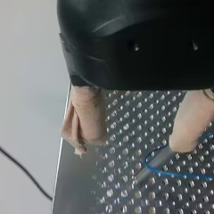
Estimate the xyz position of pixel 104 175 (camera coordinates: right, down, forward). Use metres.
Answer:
(-0.004, 0.096, 0.380)

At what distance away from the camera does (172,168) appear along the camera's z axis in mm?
398

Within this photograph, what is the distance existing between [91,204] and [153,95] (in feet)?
0.660

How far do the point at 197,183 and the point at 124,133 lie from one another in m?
0.132

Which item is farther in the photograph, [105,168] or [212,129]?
[212,129]

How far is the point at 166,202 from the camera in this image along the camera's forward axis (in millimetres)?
375

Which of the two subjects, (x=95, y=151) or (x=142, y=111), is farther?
(x=142, y=111)

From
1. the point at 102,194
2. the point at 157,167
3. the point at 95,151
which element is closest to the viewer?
the point at 157,167

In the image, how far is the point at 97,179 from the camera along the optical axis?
0.377 metres

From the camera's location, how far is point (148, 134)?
1.374 ft

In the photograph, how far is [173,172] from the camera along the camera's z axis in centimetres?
39.5

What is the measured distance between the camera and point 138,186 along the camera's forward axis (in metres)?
0.380

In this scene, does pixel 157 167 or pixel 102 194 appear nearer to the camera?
pixel 157 167

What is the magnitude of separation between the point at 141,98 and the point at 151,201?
16.3cm

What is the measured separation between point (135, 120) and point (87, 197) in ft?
0.450

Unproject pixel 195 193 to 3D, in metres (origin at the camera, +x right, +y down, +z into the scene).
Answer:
(0.130, 0.127, 0.386)

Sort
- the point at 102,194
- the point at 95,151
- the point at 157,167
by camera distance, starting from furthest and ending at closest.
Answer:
the point at 95,151
the point at 102,194
the point at 157,167

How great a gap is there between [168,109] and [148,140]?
66mm

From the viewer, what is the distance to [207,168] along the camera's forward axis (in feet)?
1.333

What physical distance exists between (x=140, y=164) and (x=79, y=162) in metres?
0.088

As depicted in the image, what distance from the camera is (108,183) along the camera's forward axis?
376 millimetres

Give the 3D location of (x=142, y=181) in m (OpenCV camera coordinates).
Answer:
(0.051, 0.106, 0.381)

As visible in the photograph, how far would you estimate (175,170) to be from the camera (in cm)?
39.8
